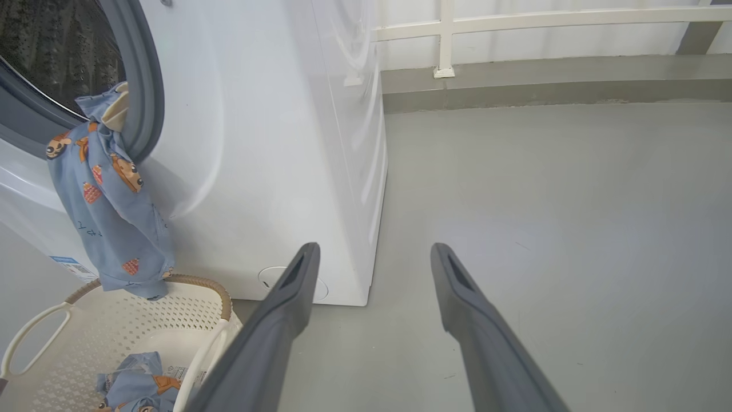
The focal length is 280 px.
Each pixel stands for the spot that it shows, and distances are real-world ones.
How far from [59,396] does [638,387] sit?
76.7 centimetres

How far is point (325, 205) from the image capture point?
0.30 metres

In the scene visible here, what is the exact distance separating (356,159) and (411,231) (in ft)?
0.84

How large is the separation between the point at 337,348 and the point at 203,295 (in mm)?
212

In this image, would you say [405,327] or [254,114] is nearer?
[254,114]

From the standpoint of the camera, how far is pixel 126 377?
351mm

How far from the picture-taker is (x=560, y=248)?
48.8cm

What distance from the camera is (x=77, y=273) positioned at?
20.14 inches

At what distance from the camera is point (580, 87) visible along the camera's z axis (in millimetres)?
802

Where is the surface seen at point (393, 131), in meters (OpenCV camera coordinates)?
(0.086, -0.225, 0.858)

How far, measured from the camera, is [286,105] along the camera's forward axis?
223mm

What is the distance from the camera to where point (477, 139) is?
2.504ft

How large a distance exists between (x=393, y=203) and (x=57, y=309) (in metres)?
0.58

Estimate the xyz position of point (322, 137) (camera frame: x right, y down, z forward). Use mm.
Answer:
(-37, -59, 245)

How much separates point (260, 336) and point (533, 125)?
904 millimetres

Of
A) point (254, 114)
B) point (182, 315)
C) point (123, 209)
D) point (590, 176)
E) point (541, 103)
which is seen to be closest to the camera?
point (254, 114)

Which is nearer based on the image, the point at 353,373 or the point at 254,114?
the point at 254,114

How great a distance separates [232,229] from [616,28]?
49.39 inches

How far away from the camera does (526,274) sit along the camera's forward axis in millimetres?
463

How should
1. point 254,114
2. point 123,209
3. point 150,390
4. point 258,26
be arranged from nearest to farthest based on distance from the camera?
1. point 258,26
2. point 254,114
3. point 123,209
4. point 150,390

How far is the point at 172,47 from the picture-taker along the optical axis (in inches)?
8.59

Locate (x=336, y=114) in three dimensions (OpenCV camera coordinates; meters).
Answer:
(-0.028, -0.088, 0.273)

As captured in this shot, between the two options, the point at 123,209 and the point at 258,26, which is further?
the point at 123,209
